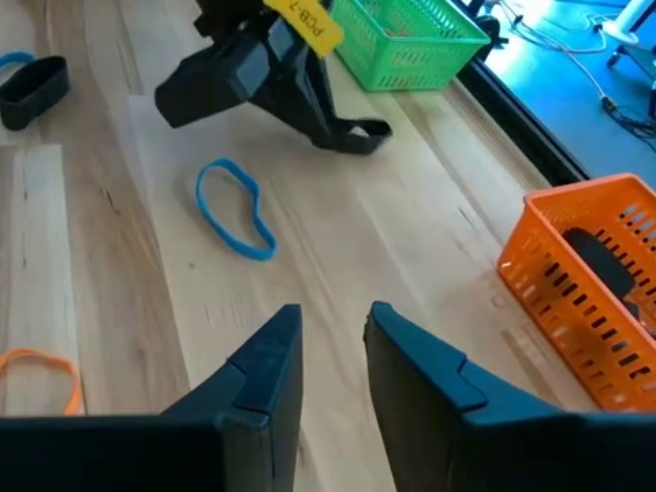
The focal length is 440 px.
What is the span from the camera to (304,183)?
0.975ft

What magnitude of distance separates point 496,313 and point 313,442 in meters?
0.14

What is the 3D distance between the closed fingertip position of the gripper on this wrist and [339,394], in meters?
0.12

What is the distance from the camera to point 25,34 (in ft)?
1.01

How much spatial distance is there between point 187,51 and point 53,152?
0.15m

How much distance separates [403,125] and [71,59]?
0.849 feet

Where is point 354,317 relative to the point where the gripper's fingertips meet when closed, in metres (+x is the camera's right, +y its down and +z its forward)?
(0.011, 0.021, 0.134)

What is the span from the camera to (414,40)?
1.148 feet

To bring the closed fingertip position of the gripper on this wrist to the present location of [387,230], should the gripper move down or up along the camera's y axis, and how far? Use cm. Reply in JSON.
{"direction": "up", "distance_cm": 2.9}

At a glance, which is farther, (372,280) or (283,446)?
(372,280)

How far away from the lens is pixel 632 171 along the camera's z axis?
220.1cm

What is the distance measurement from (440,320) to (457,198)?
111 mm

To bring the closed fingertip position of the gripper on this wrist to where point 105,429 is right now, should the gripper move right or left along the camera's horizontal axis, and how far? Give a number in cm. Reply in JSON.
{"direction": "left", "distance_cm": 2.0}

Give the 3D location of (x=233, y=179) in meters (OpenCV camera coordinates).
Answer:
(-0.061, -0.042, 0.280)

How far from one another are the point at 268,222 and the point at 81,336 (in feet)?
0.39

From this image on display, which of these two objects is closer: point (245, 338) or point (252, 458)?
point (252, 458)

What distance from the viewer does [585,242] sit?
299 mm

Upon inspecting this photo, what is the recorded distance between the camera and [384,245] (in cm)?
28.4

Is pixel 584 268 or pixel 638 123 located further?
pixel 638 123

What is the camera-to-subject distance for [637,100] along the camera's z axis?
8.792 feet

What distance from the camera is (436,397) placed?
0.07 metres

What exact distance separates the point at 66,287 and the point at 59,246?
2.5cm

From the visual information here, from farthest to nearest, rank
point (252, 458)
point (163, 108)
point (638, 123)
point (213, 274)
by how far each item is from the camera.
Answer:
1. point (638, 123)
2. point (213, 274)
3. point (163, 108)
4. point (252, 458)

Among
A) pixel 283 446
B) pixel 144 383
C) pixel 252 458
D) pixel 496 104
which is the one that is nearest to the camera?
pixel 252 458

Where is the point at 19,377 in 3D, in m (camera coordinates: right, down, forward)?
(-0.128, 0.055, 0.175)

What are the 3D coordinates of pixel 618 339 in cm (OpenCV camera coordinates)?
(14.5, 4.7, 23.0)

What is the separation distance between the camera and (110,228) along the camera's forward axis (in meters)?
0.23
